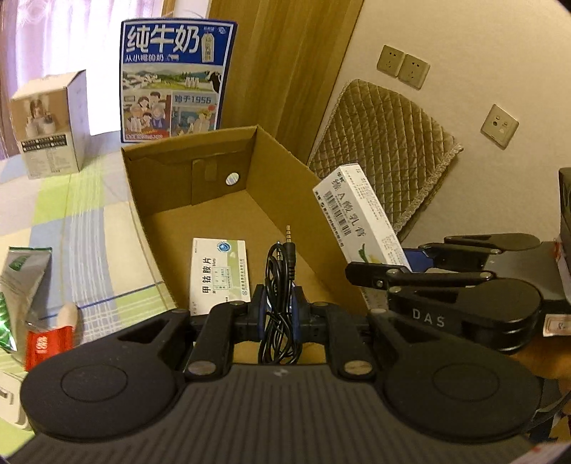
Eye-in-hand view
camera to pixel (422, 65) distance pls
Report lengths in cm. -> 57.4 cm
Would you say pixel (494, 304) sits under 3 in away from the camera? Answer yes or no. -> no
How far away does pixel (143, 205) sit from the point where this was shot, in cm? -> 36.3 cm
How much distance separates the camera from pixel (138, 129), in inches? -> 19.3 in
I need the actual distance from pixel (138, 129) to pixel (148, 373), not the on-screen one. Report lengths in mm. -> 573 mm
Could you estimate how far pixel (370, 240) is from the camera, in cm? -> 18.6 cm
